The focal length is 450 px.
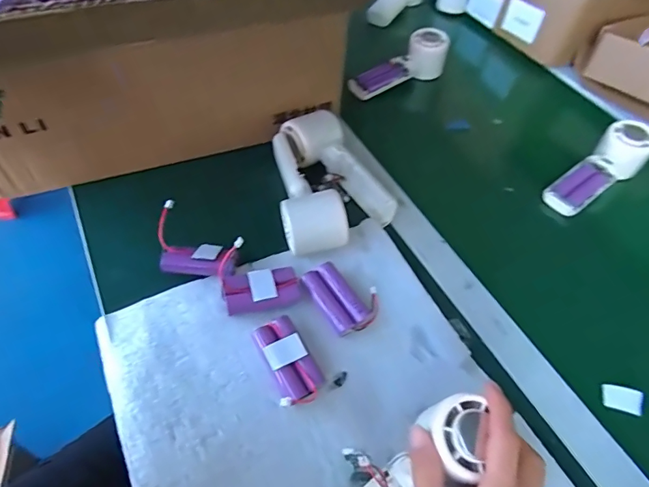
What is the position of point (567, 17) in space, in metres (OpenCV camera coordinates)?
(0.374, -0.348, 0.691)

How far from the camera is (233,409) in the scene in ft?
1.145

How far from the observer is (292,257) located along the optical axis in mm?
437

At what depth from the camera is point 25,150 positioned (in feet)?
1.394

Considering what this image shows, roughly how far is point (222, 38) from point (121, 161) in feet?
0.576

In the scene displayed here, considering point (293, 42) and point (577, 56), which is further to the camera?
point (577, 56)

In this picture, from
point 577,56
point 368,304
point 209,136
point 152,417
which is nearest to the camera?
point 152,417

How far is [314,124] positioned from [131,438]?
0.365 meters

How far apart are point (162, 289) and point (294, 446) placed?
184 millimetres

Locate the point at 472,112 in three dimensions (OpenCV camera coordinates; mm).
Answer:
(282, -251, 856)

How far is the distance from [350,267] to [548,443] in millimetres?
217

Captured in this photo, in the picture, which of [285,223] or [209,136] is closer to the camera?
[285,223]

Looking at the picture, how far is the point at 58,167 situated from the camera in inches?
18.00

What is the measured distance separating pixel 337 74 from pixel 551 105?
44.0cm

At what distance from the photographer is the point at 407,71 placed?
66.7cm

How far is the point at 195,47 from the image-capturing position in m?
0.414

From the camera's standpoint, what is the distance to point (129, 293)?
1.342ft

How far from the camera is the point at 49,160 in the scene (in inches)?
17.51

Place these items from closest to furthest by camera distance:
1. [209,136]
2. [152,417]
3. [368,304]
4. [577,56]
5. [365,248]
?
[152,417], [368,304], [365,248], [209,136], [577,56]

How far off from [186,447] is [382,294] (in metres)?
0.207

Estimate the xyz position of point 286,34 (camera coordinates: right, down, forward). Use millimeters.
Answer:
(-38, -207, 444)

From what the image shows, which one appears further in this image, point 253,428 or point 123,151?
point 123,151

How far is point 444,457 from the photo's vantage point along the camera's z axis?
292 millimetres
